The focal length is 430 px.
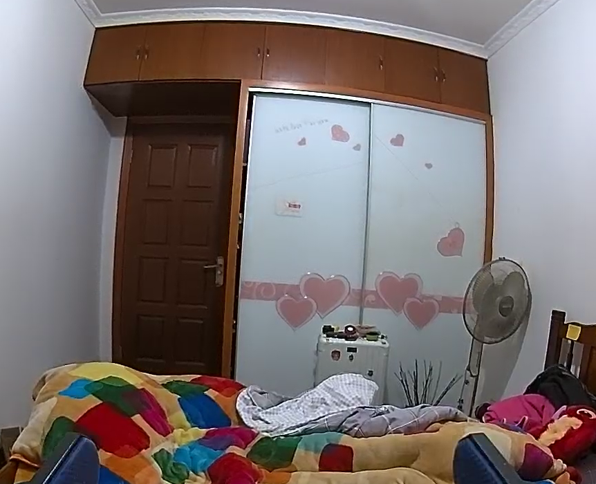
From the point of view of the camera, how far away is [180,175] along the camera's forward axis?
296.2 cm

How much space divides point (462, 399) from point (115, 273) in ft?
8.034

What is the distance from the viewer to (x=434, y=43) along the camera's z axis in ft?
8.094

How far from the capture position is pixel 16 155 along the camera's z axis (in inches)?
64.71

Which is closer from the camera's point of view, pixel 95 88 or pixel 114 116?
pixel 95 88

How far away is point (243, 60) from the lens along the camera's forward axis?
2389 mm

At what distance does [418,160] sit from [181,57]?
1541mm

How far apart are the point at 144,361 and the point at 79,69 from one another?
207.2cm

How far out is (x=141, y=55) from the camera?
234.9cm

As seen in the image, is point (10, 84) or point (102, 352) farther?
point (102, 352)

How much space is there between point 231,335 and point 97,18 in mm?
2203

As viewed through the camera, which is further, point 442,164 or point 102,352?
point 102,352

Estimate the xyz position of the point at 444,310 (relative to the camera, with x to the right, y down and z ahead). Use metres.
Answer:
(0.875, 0.380, 2.399)

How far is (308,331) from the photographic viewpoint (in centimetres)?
235.5

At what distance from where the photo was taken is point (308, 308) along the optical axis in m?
2.366

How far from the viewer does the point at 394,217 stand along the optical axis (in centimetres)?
242.3

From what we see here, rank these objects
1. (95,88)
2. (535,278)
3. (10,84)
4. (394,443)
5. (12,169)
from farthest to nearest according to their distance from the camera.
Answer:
(95,88)
(535,278)
(12,169)
(10,84)
(394,443)

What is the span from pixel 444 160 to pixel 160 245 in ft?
6.509

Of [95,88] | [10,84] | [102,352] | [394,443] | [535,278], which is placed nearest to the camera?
[394,443]

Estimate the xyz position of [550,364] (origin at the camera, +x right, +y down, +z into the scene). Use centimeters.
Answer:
(112.8, 48.8, 159.1)

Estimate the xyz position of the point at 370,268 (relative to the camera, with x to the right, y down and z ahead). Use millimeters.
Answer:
(414, 145, 2398)

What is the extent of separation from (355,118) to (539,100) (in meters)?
1.072

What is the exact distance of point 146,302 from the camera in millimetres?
2888
